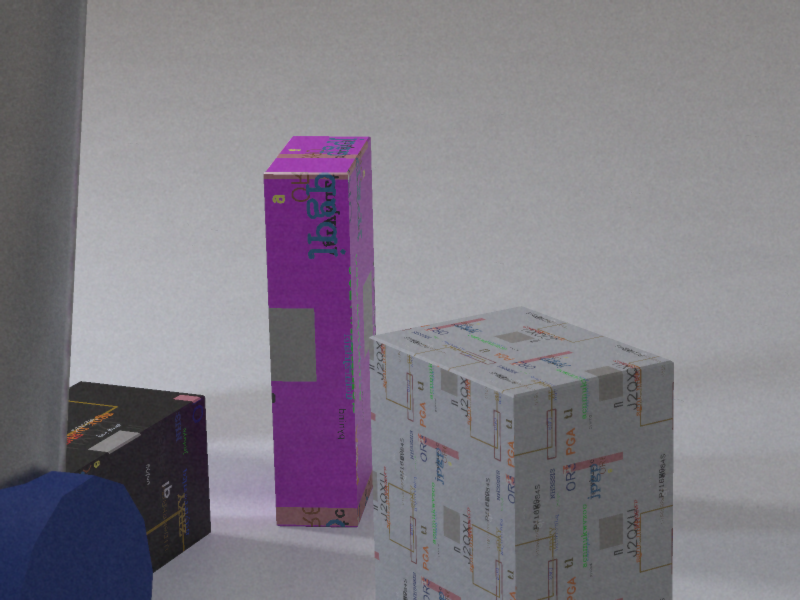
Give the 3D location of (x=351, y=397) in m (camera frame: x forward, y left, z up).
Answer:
(1.183, 0.022, -0.045)

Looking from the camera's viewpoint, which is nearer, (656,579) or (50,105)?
(50,105)

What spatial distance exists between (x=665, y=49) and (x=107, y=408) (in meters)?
1.365

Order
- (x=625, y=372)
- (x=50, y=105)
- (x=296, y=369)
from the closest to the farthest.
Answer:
(x=50, y=105)
(x=625, y=372)
(x=296, y=369)

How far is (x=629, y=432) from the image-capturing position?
855 millimetres

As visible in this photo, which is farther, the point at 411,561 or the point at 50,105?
the point at 411,561

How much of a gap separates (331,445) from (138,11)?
5.299 feet

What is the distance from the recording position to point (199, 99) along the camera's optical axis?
7.372 feet

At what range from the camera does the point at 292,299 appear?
1174 millimetres

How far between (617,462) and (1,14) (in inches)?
10.38

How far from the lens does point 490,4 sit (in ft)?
8.970

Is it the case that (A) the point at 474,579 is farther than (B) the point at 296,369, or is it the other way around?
(B) the point at 296,369

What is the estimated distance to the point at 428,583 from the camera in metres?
0.889

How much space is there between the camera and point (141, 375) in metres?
1.446

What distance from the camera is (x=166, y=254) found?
171.4cm

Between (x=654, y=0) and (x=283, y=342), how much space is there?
162.5cm

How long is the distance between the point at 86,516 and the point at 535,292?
0.876 meters

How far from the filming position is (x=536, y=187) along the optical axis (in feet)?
6.178

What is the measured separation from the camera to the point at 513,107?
218.0 cm

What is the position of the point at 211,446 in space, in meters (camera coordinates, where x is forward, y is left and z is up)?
(1.321, 0.097, -0.075)

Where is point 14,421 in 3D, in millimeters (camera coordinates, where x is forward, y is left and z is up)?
(737, 111, -35)

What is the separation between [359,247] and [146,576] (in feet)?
1.412

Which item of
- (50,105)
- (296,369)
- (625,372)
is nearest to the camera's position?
(50,105)
